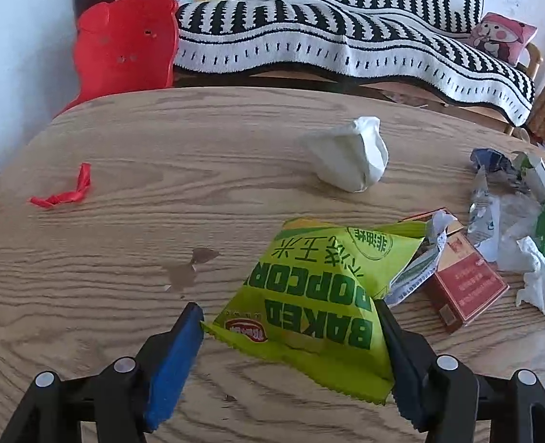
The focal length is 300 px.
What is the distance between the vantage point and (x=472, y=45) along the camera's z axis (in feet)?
3.078

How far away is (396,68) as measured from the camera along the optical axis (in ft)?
2.613

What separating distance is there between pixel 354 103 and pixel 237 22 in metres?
0.585

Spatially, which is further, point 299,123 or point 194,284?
point 299,123

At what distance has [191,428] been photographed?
0.127 metres

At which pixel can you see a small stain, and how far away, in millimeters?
(188, 268), 194 millimeters

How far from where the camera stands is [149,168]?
0.850 feet

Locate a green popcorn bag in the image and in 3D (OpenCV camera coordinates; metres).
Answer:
(325, 289), at (0.017, 0.021, 0.090)

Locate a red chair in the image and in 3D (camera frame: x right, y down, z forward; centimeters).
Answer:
[126,46], at (-42.1, -50.1, 66.4)

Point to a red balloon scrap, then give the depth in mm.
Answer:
(65, 197), 216 mm

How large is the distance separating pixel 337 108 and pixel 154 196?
25.1cm

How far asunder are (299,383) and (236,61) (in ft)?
2.818

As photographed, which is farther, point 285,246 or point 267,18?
point 267,18

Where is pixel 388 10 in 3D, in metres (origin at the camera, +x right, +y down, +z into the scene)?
(0.514, -0.974, 1.024)

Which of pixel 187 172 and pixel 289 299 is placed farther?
pixel 187 172

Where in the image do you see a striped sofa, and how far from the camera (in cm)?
(354, 34), 74.0 cm

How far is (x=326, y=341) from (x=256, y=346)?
0.022 m

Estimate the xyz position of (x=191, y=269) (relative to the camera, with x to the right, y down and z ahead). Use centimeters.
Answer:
(-5.5, 3.2, 19.4)

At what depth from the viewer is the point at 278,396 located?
0.143 metres

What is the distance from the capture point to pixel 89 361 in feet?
0.471

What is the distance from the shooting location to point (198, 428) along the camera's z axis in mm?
128

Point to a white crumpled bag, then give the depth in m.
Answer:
(352, 155), 0.211 m

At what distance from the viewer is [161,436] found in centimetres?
12.2
